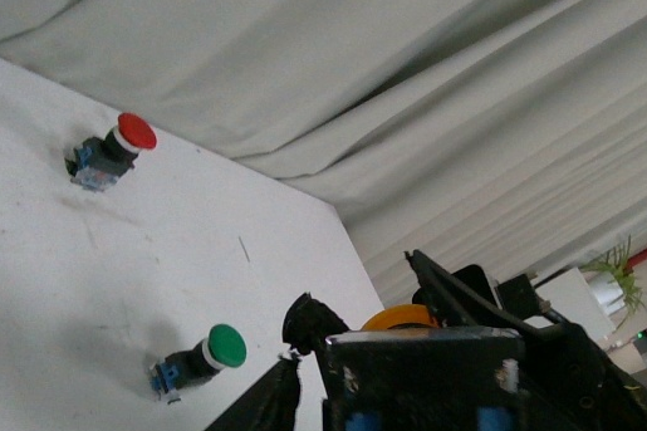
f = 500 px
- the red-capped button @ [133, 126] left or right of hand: Left
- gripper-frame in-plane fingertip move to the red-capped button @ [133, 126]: Left 9.6 inches and down 2.1 inches
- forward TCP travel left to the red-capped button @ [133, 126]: 14.4 inches
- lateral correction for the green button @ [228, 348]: Left
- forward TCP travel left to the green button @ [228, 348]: 9.2 inches
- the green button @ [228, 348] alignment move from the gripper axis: Left 5.7 inches and down 7.7 inches
